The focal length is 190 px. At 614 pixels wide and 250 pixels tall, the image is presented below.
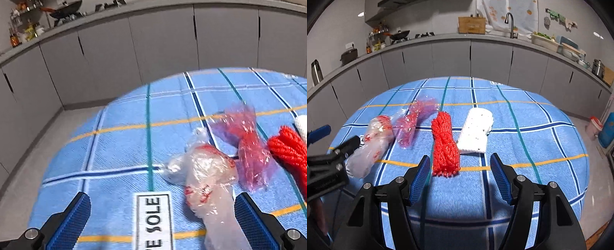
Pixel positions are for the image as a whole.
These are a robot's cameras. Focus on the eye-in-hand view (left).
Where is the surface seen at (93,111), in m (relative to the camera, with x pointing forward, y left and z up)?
(1.626, 0.518, 0.118)

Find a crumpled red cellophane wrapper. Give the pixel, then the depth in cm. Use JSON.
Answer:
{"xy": [247, 150], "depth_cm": 18.3}

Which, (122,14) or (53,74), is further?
(53,74)

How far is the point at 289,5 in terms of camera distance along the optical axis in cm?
84.8

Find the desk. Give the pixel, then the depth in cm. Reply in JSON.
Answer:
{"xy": [111, 162], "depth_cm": 22.8}

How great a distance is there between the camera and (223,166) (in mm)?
152

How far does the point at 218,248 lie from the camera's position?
0.11 metres

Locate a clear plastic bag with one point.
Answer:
(212, 206)

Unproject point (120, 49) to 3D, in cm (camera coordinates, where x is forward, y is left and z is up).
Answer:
(131.3, 24.0, 54.7)

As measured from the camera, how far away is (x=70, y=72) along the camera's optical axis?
4.890 feet

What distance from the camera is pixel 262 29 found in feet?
3.36

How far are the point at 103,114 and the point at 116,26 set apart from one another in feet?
3.70

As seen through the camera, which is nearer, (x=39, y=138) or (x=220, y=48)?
(x=220, y=48)

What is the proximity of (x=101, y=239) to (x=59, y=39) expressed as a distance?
1569mm

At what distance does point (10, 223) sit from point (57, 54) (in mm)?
1302

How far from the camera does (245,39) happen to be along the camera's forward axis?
3.618 feet

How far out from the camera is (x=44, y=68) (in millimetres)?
1447

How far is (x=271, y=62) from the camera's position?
114.7cm

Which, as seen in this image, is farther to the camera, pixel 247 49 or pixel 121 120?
pixel 247 49

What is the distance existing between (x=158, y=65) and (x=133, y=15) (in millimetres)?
409
